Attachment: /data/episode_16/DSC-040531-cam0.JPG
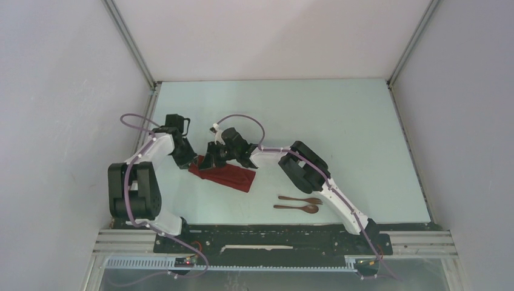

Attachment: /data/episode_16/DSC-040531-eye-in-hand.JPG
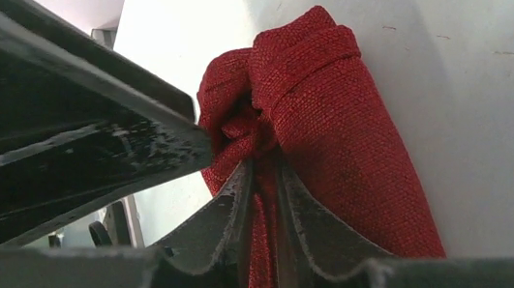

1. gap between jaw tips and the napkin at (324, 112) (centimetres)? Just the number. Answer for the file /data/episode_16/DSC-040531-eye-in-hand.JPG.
4.9
